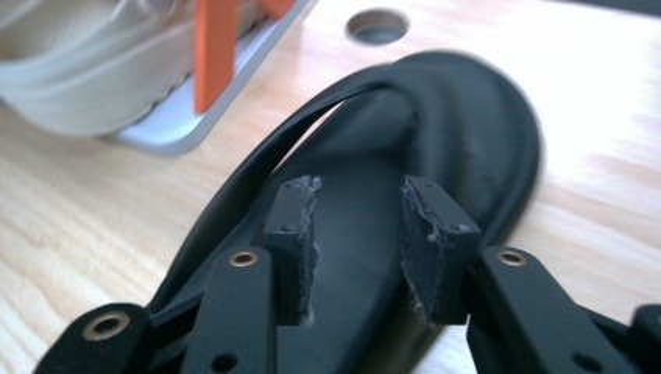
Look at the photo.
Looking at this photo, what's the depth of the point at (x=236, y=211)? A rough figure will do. about 19 cm
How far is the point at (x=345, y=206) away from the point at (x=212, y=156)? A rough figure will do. about 9 cm
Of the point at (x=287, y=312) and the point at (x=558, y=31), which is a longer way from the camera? the point at (x=558, y=31)
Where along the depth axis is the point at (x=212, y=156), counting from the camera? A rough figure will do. about 21 cm
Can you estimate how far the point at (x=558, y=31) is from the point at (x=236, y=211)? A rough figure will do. about 26 cm
